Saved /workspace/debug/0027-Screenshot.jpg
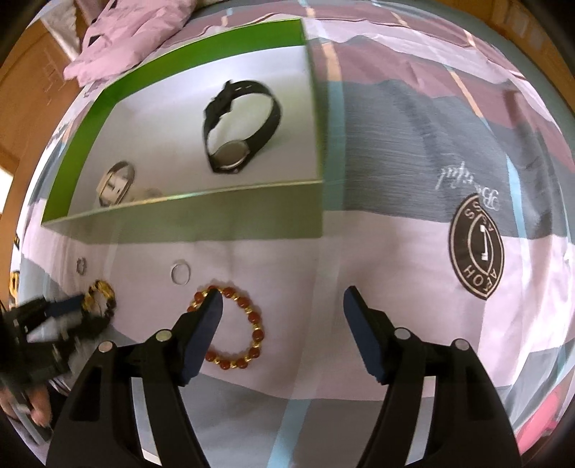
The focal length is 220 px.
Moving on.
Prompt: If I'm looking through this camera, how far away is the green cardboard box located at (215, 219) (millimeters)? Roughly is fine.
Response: The camera is 117 millimetres from the green cardboard box located at (215, 219).

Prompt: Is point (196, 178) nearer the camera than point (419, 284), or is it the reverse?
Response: Point (419, 284) is nearer the lens.

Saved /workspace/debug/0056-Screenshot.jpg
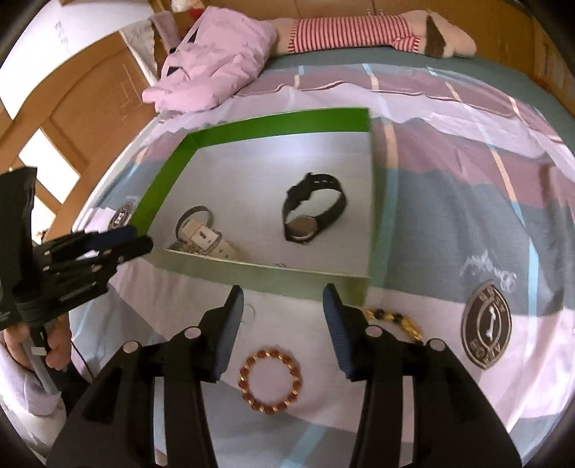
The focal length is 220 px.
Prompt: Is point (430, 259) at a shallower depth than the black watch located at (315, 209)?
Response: Yep

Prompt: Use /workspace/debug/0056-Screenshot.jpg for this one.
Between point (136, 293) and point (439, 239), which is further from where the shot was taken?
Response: Farther: point (136, 293)

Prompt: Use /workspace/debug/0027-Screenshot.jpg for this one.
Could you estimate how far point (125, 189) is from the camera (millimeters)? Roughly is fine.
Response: Maybe 120 millimetres.

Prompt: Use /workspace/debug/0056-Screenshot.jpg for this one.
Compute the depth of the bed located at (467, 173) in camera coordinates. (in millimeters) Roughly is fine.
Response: Looks like 202 millimetres.

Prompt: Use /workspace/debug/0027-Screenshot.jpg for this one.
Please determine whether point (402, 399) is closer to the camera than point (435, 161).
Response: Yep

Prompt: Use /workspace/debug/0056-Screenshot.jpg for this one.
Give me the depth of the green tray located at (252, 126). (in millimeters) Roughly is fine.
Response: Its depth is about 274 millimetres.

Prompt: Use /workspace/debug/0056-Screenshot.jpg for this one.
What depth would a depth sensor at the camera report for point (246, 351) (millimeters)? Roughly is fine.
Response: I'd say 182 millimetres.

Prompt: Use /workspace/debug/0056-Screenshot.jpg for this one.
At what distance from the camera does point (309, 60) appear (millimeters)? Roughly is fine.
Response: Point (309, 60) sits about 595 millimetres away.

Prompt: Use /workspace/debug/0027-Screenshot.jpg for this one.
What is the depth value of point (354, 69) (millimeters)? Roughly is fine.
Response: It's roughly 194 millimetres from the lens.

